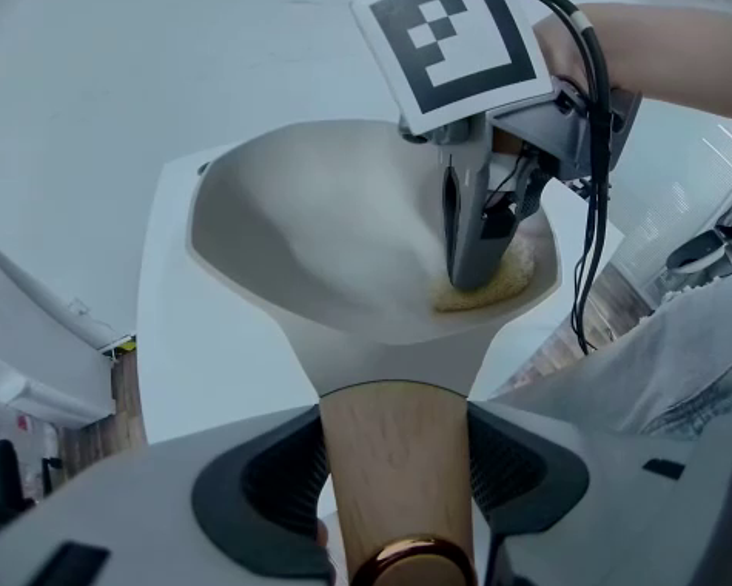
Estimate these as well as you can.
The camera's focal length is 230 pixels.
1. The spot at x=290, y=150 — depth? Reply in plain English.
About 25.7 centimeters.
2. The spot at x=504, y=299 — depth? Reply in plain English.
About 17.1 centimeters.
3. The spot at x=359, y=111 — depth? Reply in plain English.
About 71.0 centimeters.
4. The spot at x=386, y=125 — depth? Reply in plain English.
About 27.3 centimeters.
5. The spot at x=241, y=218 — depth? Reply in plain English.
About 20.5 centimeters.
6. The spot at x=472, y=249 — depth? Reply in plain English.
About 14.4 centimeters.
